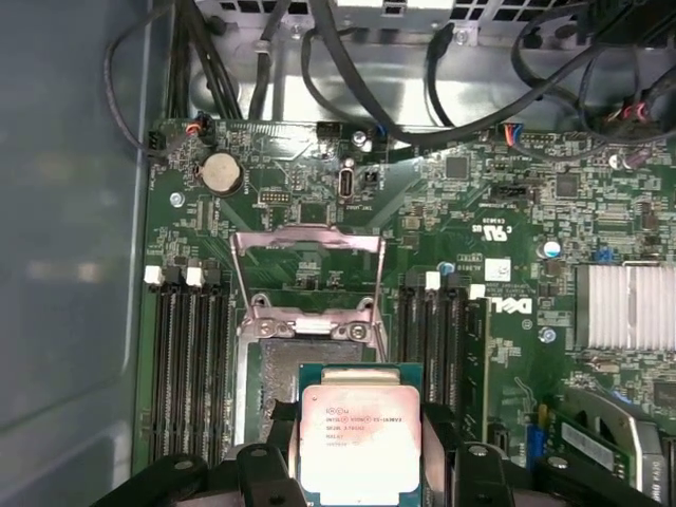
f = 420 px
nearer the camera, the surface at [75, 282] or the surface at [301, 127]: the surface at [75, 282]
depth at the surface at [590, 69]: 8.3 inches
depth to the surface at [492, 356]: 8.5 inches
d(the surface at [590, 69], the surface at [266, 361]): 8.8 inches
the surface at [266, 361] depth (from camera): 8.3 inches
viewer distance to the surface at [307, 209]: 8.7 inches
range to the surface at [391, 359]: 8.5 inches
